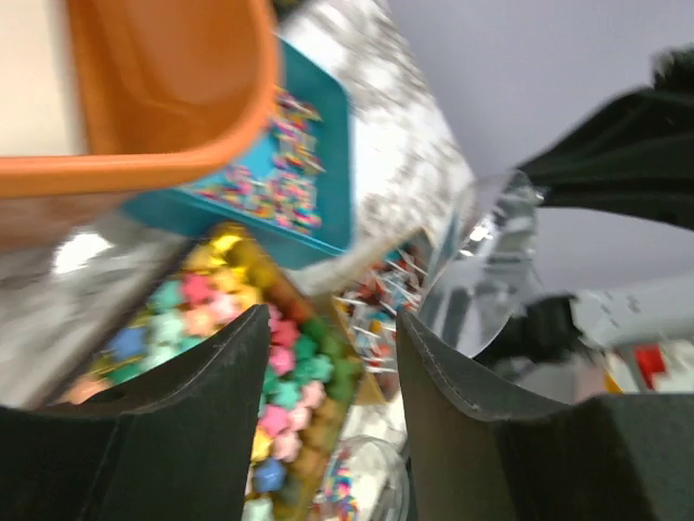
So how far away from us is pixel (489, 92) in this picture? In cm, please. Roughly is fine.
~74 cm
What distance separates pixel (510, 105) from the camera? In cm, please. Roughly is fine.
~73 cm
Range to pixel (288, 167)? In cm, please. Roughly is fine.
~41 cm
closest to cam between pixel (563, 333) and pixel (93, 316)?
pixel (93, 316)
